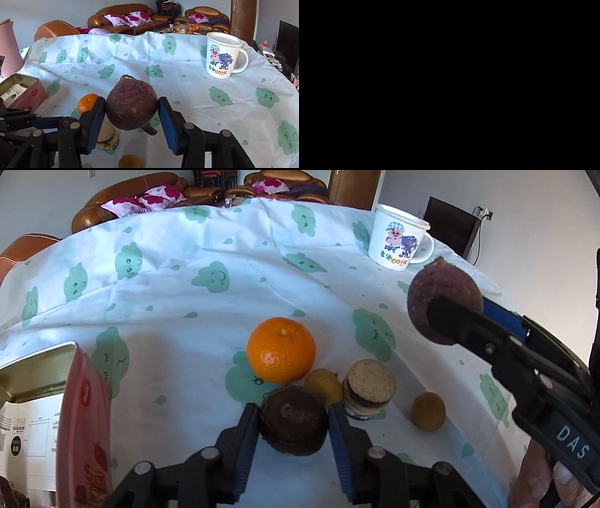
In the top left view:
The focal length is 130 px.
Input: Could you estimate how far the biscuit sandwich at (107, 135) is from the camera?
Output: 14.4cm
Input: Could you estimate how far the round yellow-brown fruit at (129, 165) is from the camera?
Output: 11.5cm
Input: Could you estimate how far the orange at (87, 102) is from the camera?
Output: 19.3cm
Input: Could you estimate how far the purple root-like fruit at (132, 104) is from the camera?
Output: 9.9cm
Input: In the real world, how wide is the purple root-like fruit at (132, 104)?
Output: 4.4cm
